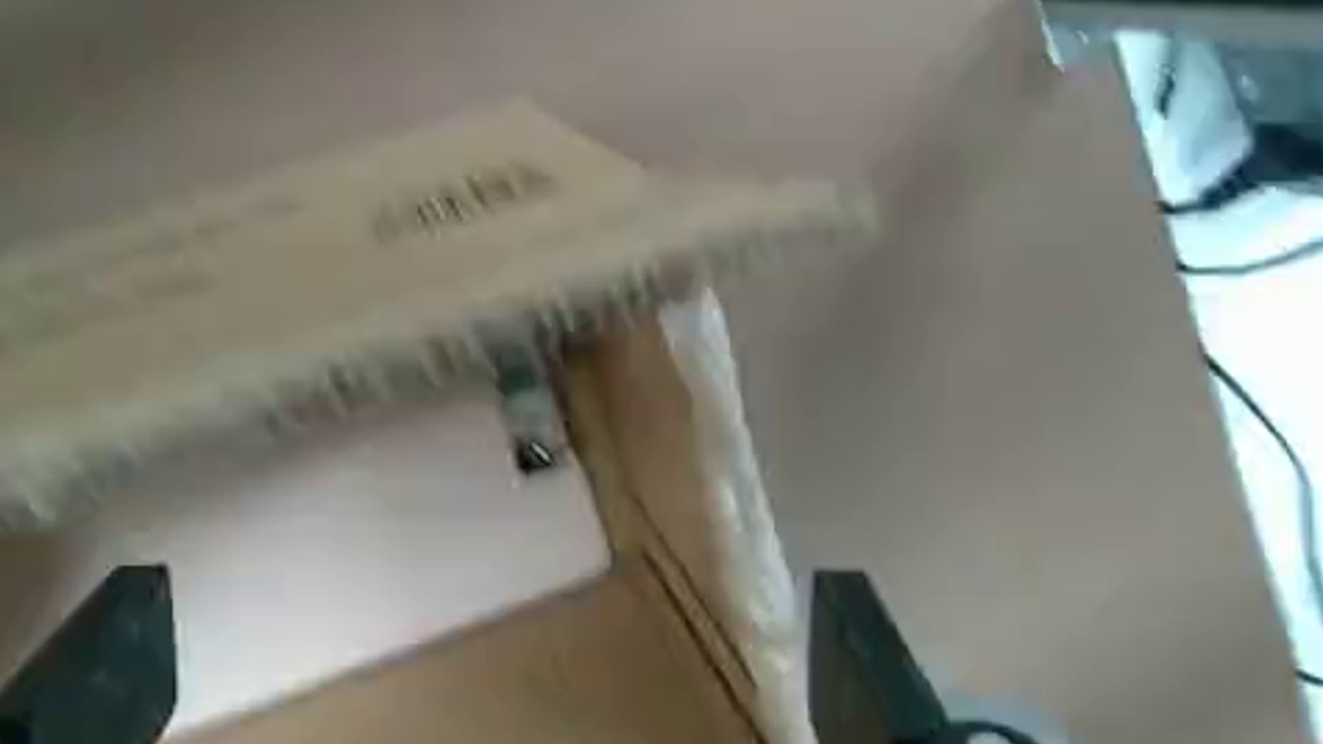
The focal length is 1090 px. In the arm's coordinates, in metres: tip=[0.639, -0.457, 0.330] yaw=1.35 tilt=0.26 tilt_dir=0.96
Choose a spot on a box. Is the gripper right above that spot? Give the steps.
Box: pixel (611, 734)
Spot straight below the gripper: (368, 187)
Error right in the picture ≈ 0.074 m
Error up in the picture ≈ -0.186 m
Picture right, in the arm's axes = (cos(yaw), sin(yaw)) = (cos(1.35), sin(1.35)) = (0.219, 0.976)
Picture up, in the arm's axes = (-sin(yaw), cos(yaw)) = (-0.976, 0.219)
Move = error right · picture right + error up · picture up = 0.074 · (0.219, 0.976) + (-0.186) · (-0.976, 0.219) = (0.198, 0.031) m
New position = tip + move = (0.639, -0.457) + (0.198, 0.031) = (0.837, -0.426) m
Length of the move = √(0.198² + 0.031²) = 0.200 m
Lined up (within 0.02 m)? 0.200 ≥ 0.02, so no
